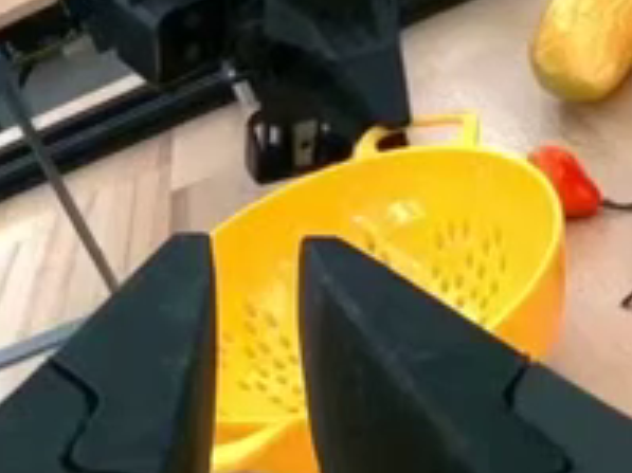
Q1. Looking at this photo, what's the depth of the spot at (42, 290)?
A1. Estimated at 61.5 centimetres.

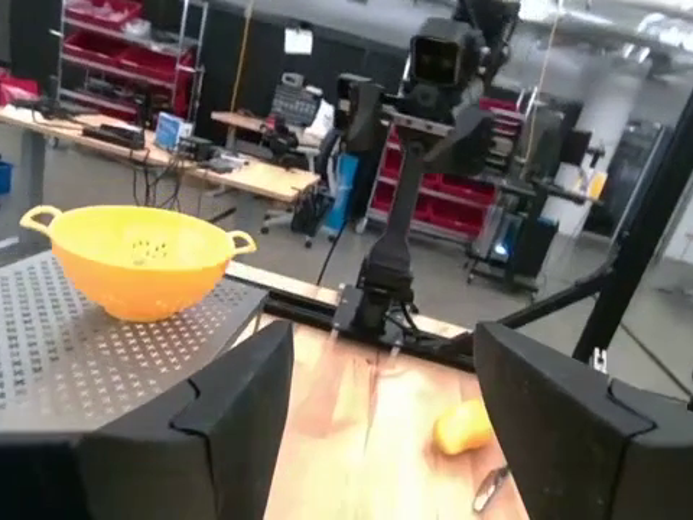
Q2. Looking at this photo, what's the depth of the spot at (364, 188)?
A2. Estimated at 459.5 centimetres.

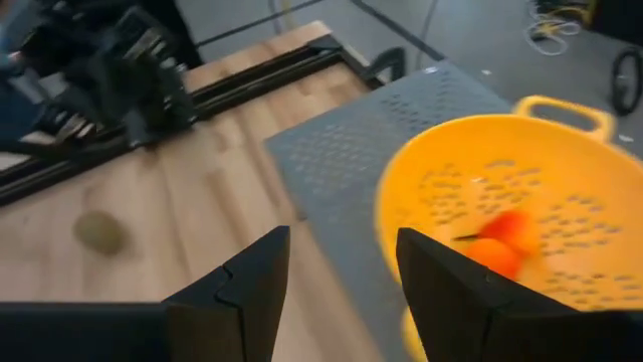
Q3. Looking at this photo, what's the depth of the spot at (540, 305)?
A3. Estimated at 6.0 centimetres.

